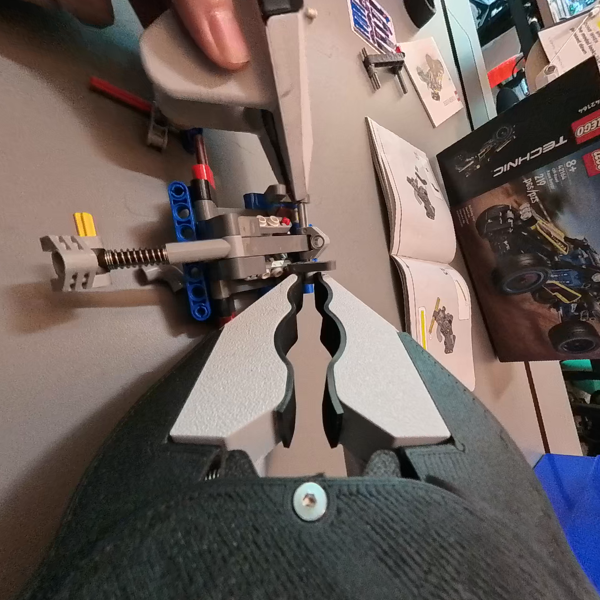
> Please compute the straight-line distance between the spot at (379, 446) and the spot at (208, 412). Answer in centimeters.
4.1 centimeters
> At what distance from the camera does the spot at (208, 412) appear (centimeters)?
6.9 centimeters
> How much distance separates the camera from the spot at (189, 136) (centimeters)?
14.9 centimeters
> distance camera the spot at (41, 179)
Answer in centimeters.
11.6 centimeters
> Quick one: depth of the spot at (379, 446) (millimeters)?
64 millimeters
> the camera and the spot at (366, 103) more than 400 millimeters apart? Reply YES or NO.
NO
